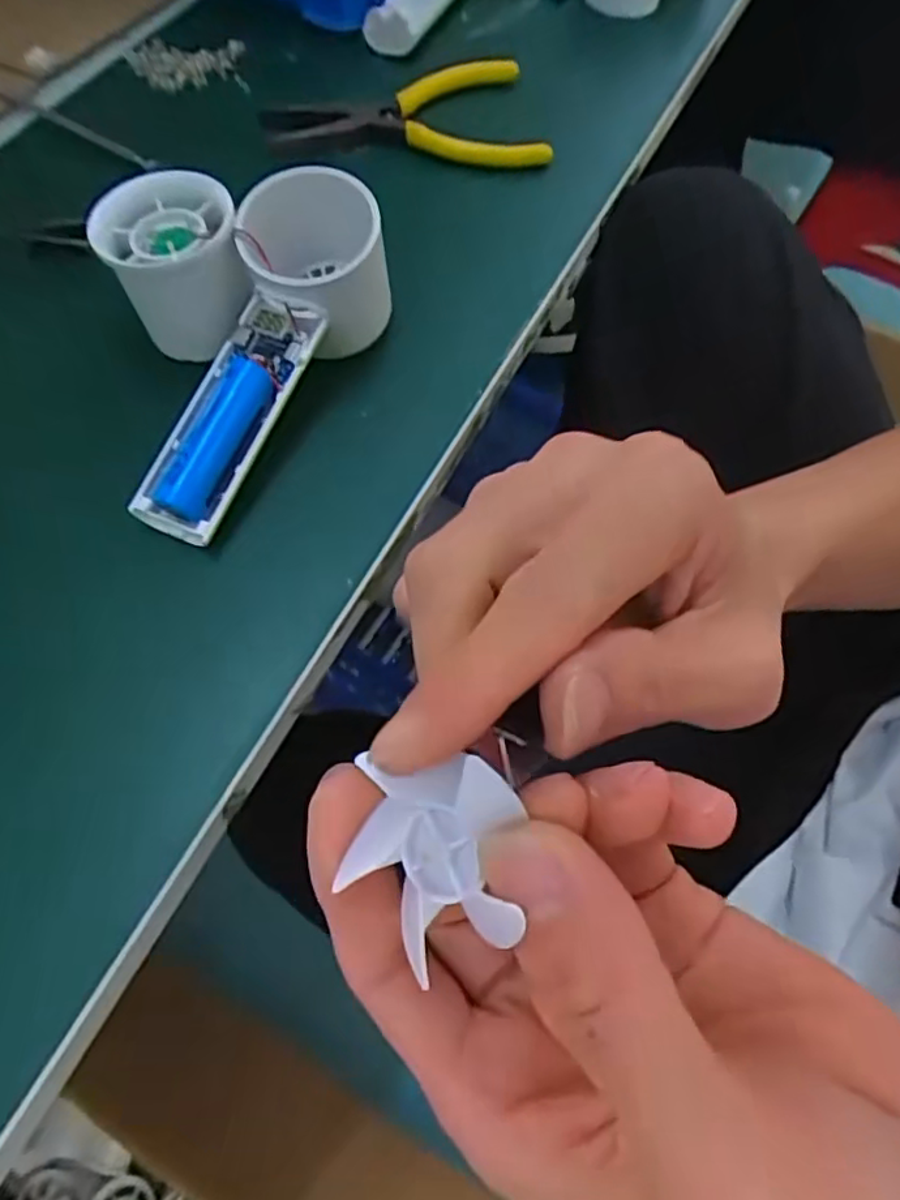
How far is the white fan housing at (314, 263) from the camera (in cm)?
30.5
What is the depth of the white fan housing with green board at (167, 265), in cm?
29.9
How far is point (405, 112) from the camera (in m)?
0.40
